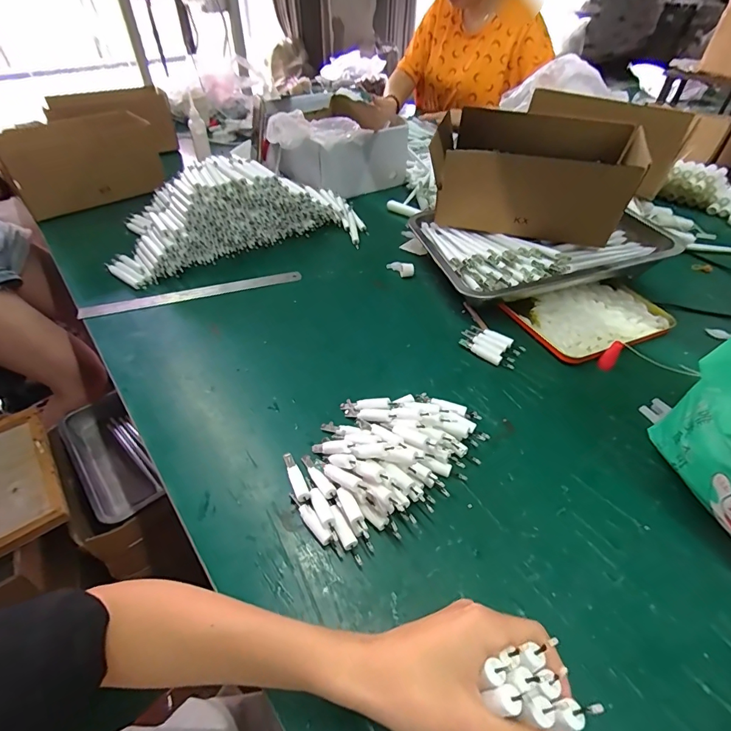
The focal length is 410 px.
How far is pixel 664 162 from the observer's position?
708 millimetres

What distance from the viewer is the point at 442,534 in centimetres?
37.6

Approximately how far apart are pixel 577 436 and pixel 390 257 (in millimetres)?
424

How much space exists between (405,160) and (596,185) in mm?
488

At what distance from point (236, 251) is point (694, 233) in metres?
0.875

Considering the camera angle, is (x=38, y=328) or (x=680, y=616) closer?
(x=680, y=616)

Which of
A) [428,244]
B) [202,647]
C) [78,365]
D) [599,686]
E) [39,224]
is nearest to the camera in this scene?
[202,647]

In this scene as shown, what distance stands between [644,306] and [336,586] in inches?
23.13

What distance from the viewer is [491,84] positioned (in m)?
1.303

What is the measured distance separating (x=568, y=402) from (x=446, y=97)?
1.317m

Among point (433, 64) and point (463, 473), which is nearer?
point (463, 473)

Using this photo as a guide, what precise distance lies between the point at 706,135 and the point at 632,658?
2406 mm

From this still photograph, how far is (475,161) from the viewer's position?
23.63 inches

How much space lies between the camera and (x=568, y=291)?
2.106ft

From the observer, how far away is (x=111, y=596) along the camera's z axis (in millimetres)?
292

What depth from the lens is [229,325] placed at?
602 millimetres

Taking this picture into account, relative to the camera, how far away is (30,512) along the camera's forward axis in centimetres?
71.5

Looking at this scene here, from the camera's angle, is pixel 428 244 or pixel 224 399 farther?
pixel 428 244

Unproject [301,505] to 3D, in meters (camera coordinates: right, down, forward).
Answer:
(-0.060, 0.130, 0.386)

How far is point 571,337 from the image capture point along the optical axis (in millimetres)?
562

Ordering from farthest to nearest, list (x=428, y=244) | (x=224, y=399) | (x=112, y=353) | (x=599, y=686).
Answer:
(x=428, y=244)
(x=112, y=353)
(x=224, y=399)
(x=599, y=686)

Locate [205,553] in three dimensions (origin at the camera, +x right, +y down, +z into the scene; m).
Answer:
(-0.143, 0.169, 0.370)

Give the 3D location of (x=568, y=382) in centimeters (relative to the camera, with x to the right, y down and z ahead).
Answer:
(25.6, 2.2, 52.0)
